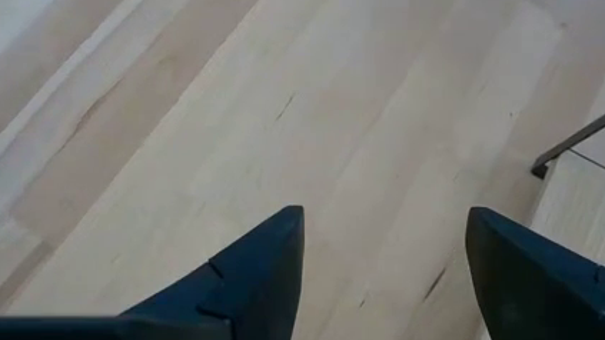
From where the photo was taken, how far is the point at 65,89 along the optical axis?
37.9cm

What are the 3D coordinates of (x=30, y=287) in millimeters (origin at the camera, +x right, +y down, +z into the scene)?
(-188, 82, 340)

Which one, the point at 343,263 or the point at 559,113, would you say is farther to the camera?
the point at 559,113

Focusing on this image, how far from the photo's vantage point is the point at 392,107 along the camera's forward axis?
36.5 centimetres

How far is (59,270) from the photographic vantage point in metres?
0.34

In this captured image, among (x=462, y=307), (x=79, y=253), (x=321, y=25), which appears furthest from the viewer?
(x=321, y=25)

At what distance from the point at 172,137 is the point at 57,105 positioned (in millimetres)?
95

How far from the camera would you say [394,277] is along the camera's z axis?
33.1 cm

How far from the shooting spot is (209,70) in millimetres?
379

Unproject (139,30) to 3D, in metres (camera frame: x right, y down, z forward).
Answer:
(-0.134, -0.115, 0.390)

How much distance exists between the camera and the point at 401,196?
0.35 metres

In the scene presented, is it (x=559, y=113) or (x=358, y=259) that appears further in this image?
(x=559, y=113)

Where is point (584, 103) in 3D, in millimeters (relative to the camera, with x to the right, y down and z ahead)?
(232, -55, 359)

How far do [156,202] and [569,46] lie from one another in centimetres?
36.1

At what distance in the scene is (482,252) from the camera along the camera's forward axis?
0.304 feet

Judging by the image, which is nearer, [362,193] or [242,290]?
[242,290]

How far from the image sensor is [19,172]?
1.188ft

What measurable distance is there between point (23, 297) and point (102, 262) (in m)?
0.06

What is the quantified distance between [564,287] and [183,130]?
331mm

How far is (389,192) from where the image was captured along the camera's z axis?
1.139ft

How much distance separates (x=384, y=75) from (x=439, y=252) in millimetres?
147

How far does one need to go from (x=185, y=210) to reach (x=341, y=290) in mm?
128

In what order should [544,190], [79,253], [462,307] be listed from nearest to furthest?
[544,190], [462,307], [79,253]
